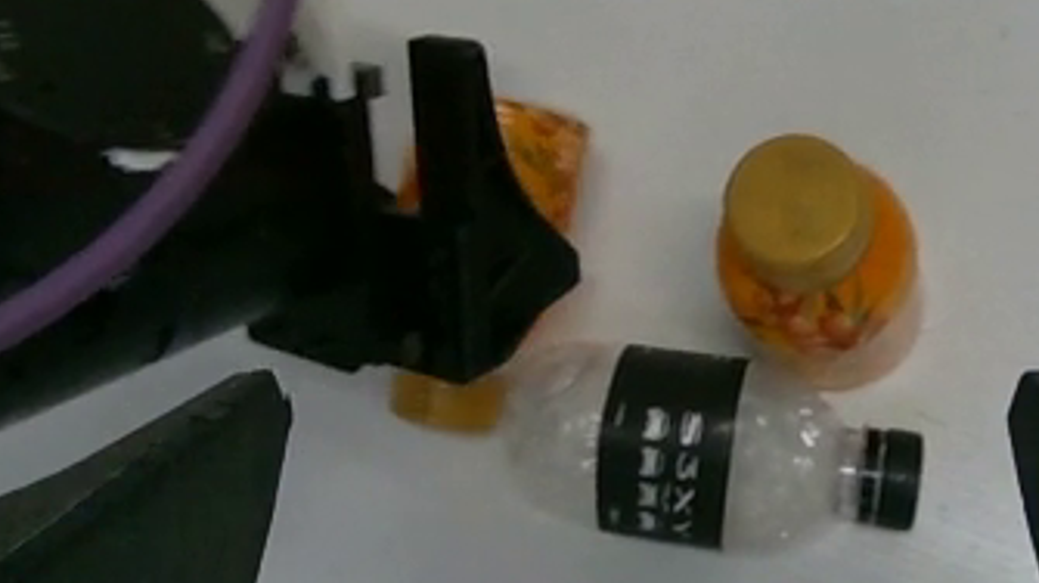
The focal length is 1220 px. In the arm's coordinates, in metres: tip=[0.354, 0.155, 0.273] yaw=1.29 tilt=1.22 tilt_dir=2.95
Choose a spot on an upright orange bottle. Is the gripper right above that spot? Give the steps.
Upright orange bottle: pixel (807, 271)
Going straight down, the gripper lands at: (848, 575)
Error right in the picture: about 0.004 m
Error up in the picture: about 0.070 m
Picture right, in the arm's axes = (cos(yaw), sin(yaw)) = (cos(1.29), sin(1.29)) = (0.277, 0.961)
Picture up, in the arm's axes = (-sin(yaw), cos(yaw)) = (-0.961, 0.277)
Move = error right * picture right + error up * picture up = 0.004 * (0.277, 0.961) + 0.070 * (-0.961, 0.277) = (-0.066, 0.023) m
Target = tip + move = (0.354, 0.155) + (-0.066, 0.023) = (0.288, 0.178) m
Distance to move = sqrt((-0.066)^2 + 0.023^2) = 0.070 m
Lined up (within 0.02 m)? 0.070 >= 0.02, so no
